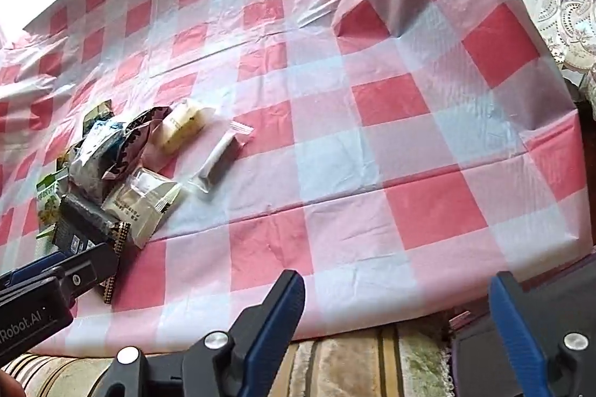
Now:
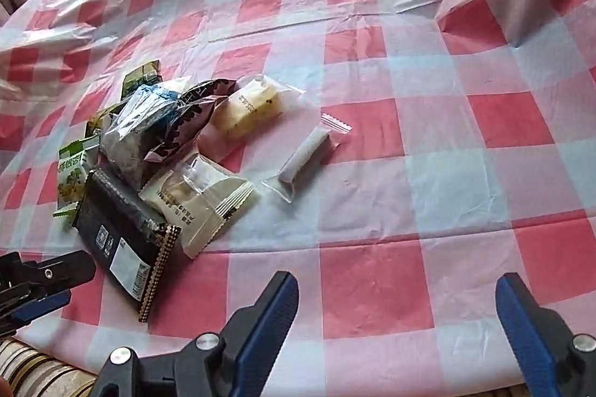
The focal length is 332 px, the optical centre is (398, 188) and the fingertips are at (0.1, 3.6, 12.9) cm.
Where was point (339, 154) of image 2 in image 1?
[245, 151]
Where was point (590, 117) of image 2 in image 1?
[465, 83]
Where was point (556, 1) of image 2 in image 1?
out of view
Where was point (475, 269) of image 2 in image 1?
[348, 223]
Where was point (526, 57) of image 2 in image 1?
[406, 44]
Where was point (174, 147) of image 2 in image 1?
[124, 165]
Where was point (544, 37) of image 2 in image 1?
[421, 23]
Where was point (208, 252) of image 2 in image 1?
[152, 241]
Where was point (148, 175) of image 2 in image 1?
[106, 191]
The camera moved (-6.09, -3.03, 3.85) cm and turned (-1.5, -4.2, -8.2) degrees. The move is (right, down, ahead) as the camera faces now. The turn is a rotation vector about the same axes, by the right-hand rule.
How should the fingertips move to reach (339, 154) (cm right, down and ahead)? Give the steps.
In image 1: (245, 151)
Lens distortion: too large to triangulate
Depth by eye ≈ 21.7 cm
Right of the camera = (x - centre x) × depth / focal length = (339 - 398) × 21.7 / 332 = -3.9 cm
Down from the camera = (y - centre y) × depth / focal length = (154 - 188) × 21.7 / 332 = -2.2 cm
Offset = (right, down, depth) - fingertips = (-3.9, -2.2, 21.7) - (0.1, 3.6, 12.9) = (-4.0, -5.8, 8.8) cm
Would the fingertips close on that exact spot? no
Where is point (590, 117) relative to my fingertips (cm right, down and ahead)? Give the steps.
In image 1: (465, 83)
Lens distortion: too large to triangulate
Depth by eye ≈ 22.6 cm
Right of the camera ≈ 15.1 cm
Down from the camera ≈ -5.7 cm
Offset = (right, down, depth) - fingertips = (15.1, -5.7, 22.6) - (0.1, 3.6, 12.9) = (15.0, -9.3, 9.7) cm
Would the fingertips close on that exact spot? no
